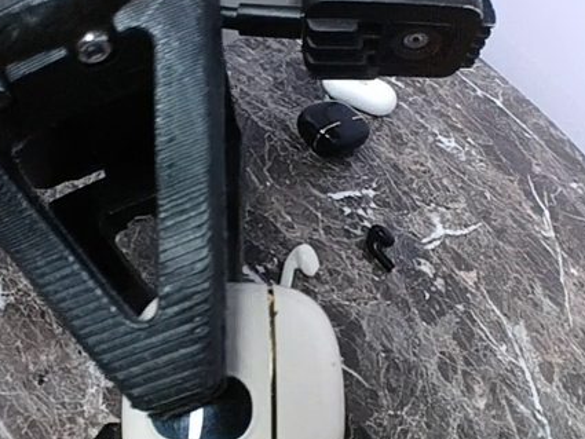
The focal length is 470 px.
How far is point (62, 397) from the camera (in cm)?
18.7
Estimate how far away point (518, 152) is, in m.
0.415
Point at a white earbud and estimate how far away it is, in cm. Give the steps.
Pixel: (302, 260)
Opposite edges: (282, 272), (317, 255)
Apparent size = √((317 − 282)² + (272 − 255)²) = 39 px
Physical size ≈ 2.1 cm
Distance = focal length × physical size ÷ apparent size = 470 × 2.1 ÷ 39 = 25.3 cm
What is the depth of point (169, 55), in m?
0.080
